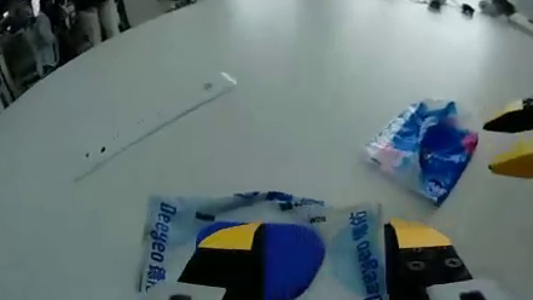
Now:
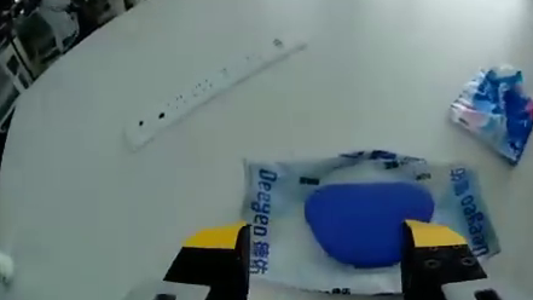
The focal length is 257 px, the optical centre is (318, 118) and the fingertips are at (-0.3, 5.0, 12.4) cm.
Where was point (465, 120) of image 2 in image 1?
[378, 159]
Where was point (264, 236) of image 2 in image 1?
[161, 262]
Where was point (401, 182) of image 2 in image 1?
[294, 224]
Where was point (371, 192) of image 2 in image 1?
[265, 232]
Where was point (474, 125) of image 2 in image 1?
[388, 164]
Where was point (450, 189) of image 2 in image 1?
[347, 233]
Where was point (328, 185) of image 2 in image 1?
[220, 222]
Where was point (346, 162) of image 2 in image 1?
[240, 201]
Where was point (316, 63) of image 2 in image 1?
[243, 105]
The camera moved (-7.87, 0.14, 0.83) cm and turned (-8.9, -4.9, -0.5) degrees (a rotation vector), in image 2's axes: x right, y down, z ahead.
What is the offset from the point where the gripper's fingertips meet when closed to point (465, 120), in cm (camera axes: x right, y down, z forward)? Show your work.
In image 1: (378, 159)
Lens distortion: too large to triangulate
Estimated depth ~ 25.5 cm
Right of the camera ~ 16.6 cm
Down from the camera ~ 0.3 cm
Offset = (right, down, depth) - fingertips = (16.6, 0.3, 25.5) - (-0.3, 5.0, 12.4) = (16.9, -4.7, 13.1) cm
Between the fingers? no
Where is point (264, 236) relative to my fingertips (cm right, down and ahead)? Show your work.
In image 1: (161, 262)
Lens distortion: too large to triangulate
Estimated depth ~ 18.6 cm
Right of the camera ~ -4.2 cm
Down from the camera ~ 9.5 cm
Offset = (right, down, depth) - fingertips = (-4.2, 9.5, 18.6) - (-0.3, 5.0, 12.4) = (-3.9, 4.5, 6.2) cm
Between the fingers? no
